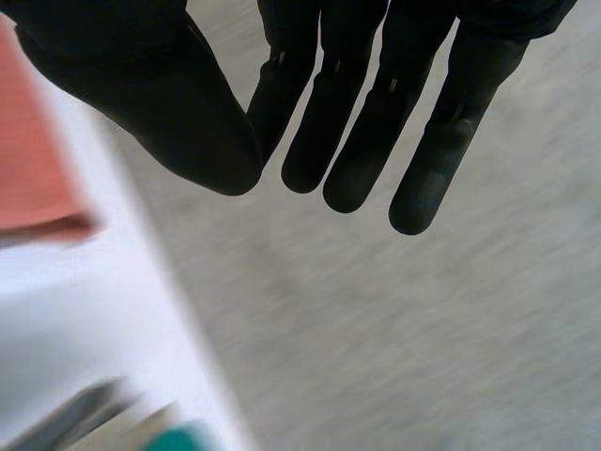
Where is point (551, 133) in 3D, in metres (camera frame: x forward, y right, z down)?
(0.513, 0.356, -0.124)

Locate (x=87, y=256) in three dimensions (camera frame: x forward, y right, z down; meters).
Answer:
(0.424, -0.241, 0.039)

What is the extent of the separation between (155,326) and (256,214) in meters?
0.213

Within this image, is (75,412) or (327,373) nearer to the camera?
(75,412)

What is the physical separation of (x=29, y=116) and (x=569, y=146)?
70.4cm

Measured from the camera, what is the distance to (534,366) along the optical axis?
52.5 centimetres

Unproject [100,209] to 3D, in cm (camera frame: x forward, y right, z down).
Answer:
(48.9, -26.1, -1.8)

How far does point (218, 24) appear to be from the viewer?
0.572m

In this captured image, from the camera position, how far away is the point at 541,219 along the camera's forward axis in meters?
0.518

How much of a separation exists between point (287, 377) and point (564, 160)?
0.512m

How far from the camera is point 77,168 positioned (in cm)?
48.0

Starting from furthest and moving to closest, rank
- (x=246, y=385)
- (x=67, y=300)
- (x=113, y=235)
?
(x=246, y=385)
(x=113, y=235)
(x=67, y=300)

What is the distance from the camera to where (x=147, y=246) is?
0.559m

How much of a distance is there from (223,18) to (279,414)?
0.625 m

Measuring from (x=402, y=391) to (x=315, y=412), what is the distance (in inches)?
5.38

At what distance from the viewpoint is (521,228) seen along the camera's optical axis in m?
0.522

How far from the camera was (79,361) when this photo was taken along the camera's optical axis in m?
0.346

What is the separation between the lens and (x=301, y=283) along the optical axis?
22.34 inches

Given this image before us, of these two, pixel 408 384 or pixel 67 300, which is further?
pixel 408 384

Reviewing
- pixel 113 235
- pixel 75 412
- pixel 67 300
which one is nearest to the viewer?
pixel 75 412

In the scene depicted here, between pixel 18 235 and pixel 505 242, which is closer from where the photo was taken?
pixel 18 235

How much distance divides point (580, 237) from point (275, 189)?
439 mm

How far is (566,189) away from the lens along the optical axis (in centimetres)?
51.3
